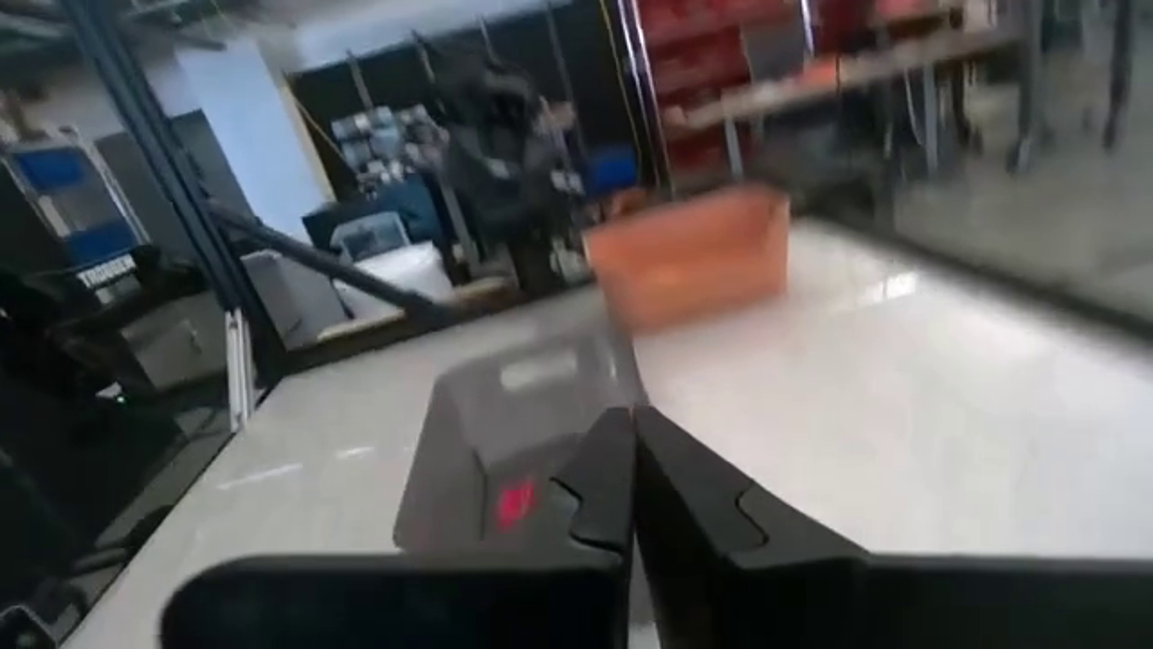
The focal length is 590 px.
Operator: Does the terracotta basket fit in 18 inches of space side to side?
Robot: yes
